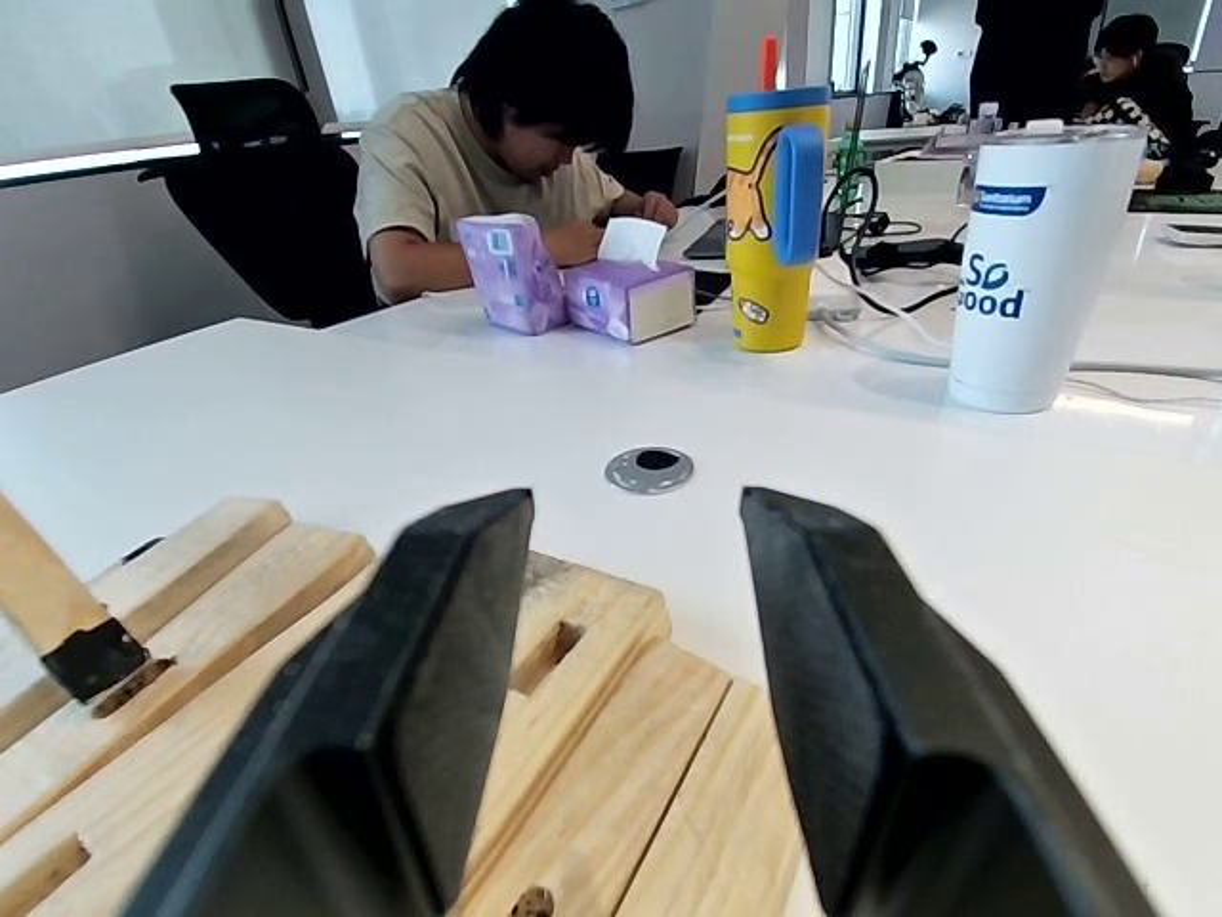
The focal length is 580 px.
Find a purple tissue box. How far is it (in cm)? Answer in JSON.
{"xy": [634, 304], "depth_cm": 58.7}
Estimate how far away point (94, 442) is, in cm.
49.9
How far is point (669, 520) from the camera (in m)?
0.329
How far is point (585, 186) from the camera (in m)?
1.198
